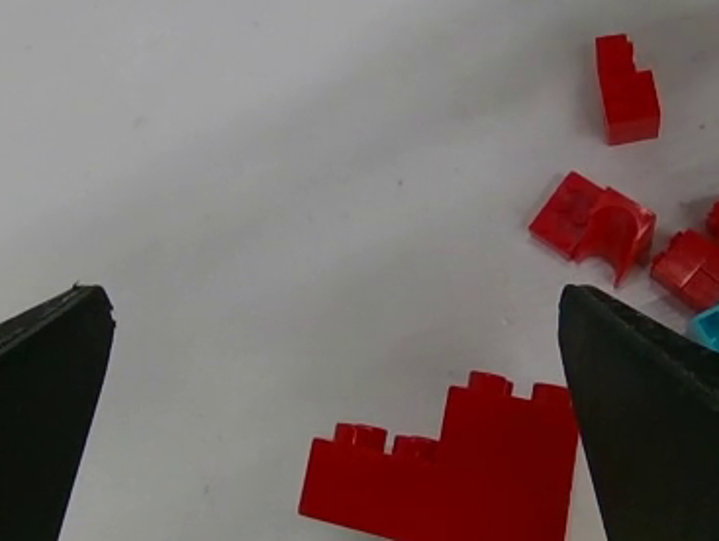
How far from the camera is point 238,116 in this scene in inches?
11.62

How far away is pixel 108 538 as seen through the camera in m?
0.275

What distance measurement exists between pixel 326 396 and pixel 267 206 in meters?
0.073

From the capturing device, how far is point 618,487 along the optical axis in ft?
0.395

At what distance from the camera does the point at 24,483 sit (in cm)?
11.7

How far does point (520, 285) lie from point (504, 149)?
0.047 m

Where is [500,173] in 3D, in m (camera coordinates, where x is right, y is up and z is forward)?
(0.048, 0.033, 0.258)

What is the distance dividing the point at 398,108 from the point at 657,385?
0.189 meters

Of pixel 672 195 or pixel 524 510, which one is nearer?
pixel 524 510

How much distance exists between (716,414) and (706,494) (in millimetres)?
10

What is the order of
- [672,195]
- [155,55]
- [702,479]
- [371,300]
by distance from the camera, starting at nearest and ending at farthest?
[702,479]
[672,195]
[371,300]
[155,55]

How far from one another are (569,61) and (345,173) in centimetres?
8.7

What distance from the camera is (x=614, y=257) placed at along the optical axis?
0.772 ft

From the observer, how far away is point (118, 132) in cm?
31.1

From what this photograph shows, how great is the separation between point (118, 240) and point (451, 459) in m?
0.174

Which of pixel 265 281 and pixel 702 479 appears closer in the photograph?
pixel 702 479

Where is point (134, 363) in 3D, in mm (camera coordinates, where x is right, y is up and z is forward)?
(-84, -34, 287)

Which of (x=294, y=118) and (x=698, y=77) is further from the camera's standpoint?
(x=294, y=118)

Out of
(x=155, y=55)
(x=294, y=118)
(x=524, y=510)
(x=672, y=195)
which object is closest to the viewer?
(x=524, y=510)

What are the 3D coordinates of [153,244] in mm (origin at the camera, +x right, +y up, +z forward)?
(-79, 10, 295)

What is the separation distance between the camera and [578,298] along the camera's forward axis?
14.0 centimetres

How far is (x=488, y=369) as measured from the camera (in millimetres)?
247

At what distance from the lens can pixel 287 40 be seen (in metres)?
0.296
